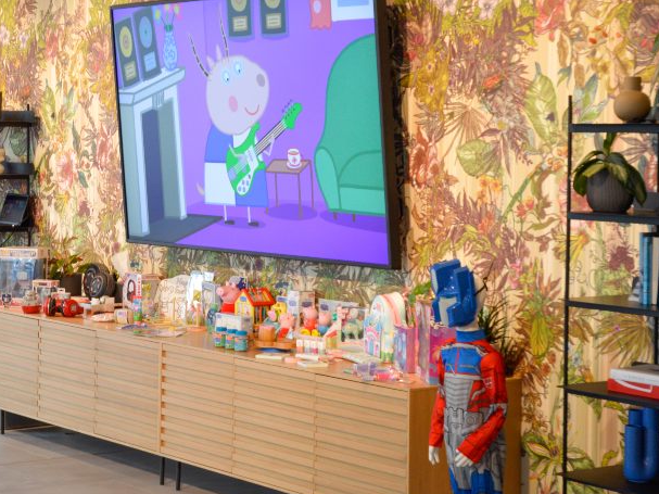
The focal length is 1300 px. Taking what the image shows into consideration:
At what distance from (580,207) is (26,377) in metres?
3.39

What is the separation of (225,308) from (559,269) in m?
1.89

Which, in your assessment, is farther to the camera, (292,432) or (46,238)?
(46,238)

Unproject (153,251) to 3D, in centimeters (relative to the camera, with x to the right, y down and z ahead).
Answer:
(-93, 2, 684)

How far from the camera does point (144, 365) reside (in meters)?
6.02

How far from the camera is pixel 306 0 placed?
5554 mm

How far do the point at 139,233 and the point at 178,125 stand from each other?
0.69m

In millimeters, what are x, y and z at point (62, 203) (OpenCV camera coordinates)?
(-1544, -251, 7500)

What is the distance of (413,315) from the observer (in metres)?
5.35

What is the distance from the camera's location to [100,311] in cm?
677

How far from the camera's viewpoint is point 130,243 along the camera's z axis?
22.8ft

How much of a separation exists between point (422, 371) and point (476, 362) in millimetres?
529

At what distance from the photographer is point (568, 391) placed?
4362mm

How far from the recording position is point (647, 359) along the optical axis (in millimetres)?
4505

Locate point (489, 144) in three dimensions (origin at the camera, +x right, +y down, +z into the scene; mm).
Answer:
(623, -399, 5064)

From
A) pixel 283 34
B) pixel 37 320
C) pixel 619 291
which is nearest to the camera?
pixel 619 291

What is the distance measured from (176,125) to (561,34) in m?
2.30

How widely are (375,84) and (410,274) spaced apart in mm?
801

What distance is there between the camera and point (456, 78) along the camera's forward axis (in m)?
5.18

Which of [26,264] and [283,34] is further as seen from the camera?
[26,264]

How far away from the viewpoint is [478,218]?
512 cm

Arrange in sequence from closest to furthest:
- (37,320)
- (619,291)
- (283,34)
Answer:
(619,291) → (283,34) → (37,320)

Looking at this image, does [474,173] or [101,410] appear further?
[101,410]
